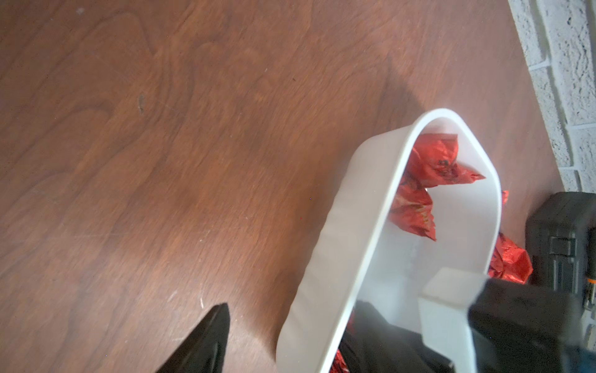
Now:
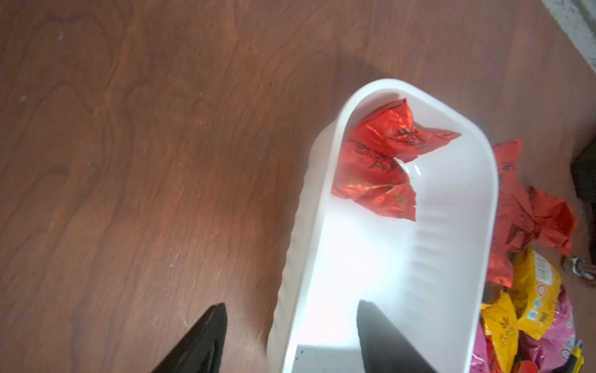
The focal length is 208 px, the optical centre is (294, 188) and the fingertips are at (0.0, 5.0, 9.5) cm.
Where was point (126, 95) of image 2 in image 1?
[194, 47]
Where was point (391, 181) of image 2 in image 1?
[419, 201]
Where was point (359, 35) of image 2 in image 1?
[407, 62]
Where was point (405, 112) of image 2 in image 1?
[453, 146]
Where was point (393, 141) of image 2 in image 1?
[429, 167]
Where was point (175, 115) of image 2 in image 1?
[238, 84]
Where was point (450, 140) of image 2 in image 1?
[475, 180]
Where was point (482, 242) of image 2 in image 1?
[482, 266]
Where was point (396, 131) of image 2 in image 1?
[438, 161]
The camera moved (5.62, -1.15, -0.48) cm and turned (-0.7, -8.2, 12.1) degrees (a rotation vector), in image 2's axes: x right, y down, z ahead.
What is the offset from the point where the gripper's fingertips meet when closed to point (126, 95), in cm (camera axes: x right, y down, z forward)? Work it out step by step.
In image 1: (194, 47)
Lens distortion: small
Corrected for the turn = (194, 47) rotated by (0.7, 8.2, -12.1) degrees = (202, 72)
Parallax in x = 202 − 126 = 76 px
Pixels from centre = 202 − 294 = -92 px
Depth = (focal length × move right − pixels from centre × move ahead) / parallax = (208 × 5.62 − (-92) × (-0.48)) / 76 = (1168.96 − 44.16) / 76 = 1124.8 / 76 = 14.8 cm
Right of the camera ≈ -12.0 cm
Down from the camera ≈ -6.2 cm
Offset = (right, down, depth) − fingertips = (-12.0, -6.2, 14.8) − (0.0, 5.0, 9.5) = (-12.0, -11.2, 5.3) cm
Between the fingers? no
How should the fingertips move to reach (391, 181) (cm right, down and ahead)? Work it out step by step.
In image 1: (419, 201)
Lens distortion: small
Corrected for the turn = (419, 201) rotated by (0.7, 8.2, -12.1) degrees = (463, 167)
Parallax in x = 463 − 391 = 72 px
Pixels from centre = 463 − 294 = 169 px
Depth = (focal length × move right − pixels from centre × move ahead) / parallax = (208 × 5.62 − 169 × (-0.48)) / 72 = (1168.96 − (-81.12)) / 72 = 1250.08 / 72 = 17.4 cm
Right of the camera = (x − centre x) × depth / focal length = (391 − 294) × 17.4 / 208 = 8.1 cm
Down from the camera = (y − centre y) × depth / focal length = (181 − 188) × 17.4 / 208 = -0.6 cm
Offset = (right, down, depth) − fingertips = (8.1, -0.6, 17.4) − (0.0, 5.0, 9.5) = (8.1, -5.6, 7.9) cm
Between the fingers? no
